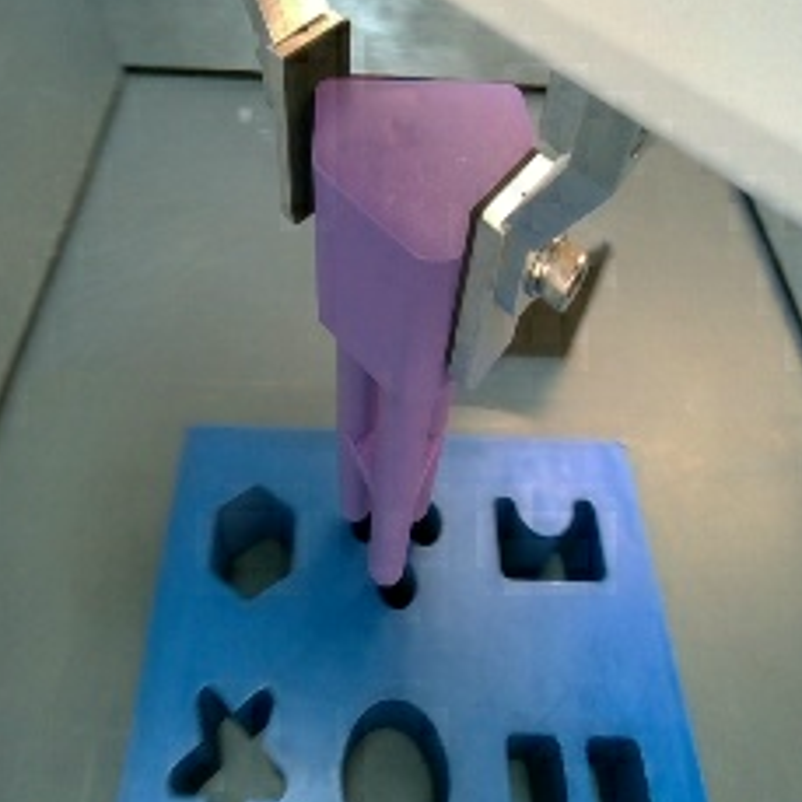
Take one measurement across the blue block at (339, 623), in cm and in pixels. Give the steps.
Real span ≈ 22.4 cm
Edge pixels: (152, 623), (663, 623)
Apparent span = 663 - 152 = 511 px
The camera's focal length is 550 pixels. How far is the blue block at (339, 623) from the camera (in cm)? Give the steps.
Depth = focal length * real span / apparent span = 550 * 22.4 / 511 = 24.1 cm
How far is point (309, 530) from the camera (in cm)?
25.7
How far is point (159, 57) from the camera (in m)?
0.509
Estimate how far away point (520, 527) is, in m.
0.265
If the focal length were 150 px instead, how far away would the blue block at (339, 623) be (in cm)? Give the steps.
Depth = focal length * real span / apparent span = 150 * 22.4 / 511 = 6.6 cm
